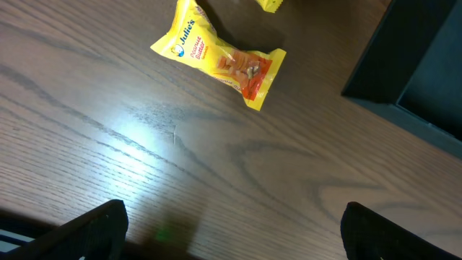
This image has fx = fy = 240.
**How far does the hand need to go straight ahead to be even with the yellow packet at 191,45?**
6.1 inches.

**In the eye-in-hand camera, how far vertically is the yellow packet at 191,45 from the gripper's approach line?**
Up by 1.9 inches.

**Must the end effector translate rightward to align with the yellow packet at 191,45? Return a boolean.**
False

